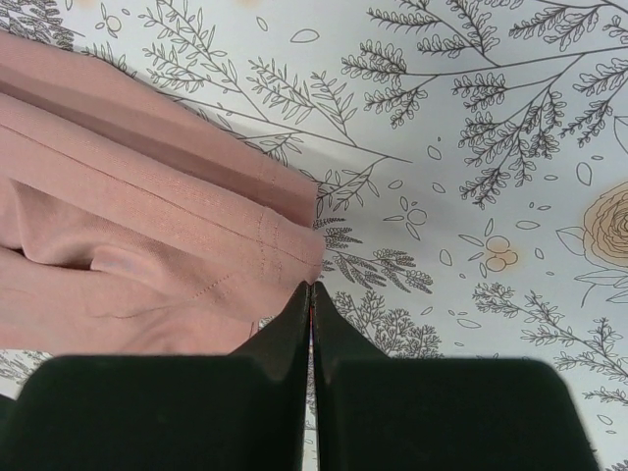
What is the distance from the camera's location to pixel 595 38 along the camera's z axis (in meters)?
0.127

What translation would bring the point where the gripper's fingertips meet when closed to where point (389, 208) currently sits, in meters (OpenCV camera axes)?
(0.035, -0.033, 0.024)

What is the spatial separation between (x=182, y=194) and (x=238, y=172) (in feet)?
0.095

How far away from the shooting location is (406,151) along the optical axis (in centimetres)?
16.0

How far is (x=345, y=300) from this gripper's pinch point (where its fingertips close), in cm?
5.8

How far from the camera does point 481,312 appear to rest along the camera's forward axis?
18.5 cm

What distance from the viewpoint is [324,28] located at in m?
0.147

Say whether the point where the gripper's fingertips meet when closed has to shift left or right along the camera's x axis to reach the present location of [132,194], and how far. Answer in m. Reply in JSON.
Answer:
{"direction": "left", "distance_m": 0.076}

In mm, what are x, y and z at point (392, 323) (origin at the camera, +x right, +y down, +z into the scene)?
(41, 44, 201)

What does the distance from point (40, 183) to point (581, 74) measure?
219 millimetres

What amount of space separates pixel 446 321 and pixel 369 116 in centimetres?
10.7

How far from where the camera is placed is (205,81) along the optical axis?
169 millimetres

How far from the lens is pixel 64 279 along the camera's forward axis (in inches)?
8.58

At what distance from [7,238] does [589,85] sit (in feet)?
0.966

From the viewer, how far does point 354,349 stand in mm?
83

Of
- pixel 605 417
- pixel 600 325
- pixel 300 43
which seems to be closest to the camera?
pixel 300 43

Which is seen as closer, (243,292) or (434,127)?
(434,127)

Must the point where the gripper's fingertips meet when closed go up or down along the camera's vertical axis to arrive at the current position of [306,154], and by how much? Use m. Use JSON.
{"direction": "up", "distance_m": 0.057}

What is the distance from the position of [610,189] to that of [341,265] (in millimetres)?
115

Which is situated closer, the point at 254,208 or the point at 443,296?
the point at 254,208

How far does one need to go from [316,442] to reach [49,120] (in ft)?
0.586

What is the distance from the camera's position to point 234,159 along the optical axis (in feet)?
0.578

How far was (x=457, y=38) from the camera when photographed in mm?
137

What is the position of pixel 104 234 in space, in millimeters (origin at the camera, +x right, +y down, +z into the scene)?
(-104, -3, 189)

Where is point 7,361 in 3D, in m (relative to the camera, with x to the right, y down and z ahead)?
(-0.260, 0.103, 0.323)

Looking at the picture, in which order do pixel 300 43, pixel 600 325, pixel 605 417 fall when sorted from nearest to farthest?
pixel 300 43 < pixel 600 325 < pixel 605 417

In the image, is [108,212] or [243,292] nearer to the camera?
[108,212]
